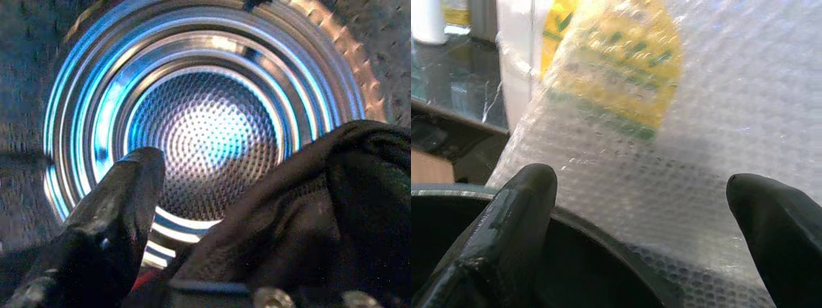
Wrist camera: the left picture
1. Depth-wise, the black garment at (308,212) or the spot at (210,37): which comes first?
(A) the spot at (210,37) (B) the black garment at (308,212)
B
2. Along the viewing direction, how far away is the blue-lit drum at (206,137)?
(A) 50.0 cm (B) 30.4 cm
A
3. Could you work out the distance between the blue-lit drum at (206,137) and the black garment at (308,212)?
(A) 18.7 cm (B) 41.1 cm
B
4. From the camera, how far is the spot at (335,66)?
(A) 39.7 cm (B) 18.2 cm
A
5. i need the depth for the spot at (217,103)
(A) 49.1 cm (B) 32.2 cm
A
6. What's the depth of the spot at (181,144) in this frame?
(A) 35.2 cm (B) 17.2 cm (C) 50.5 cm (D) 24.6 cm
C
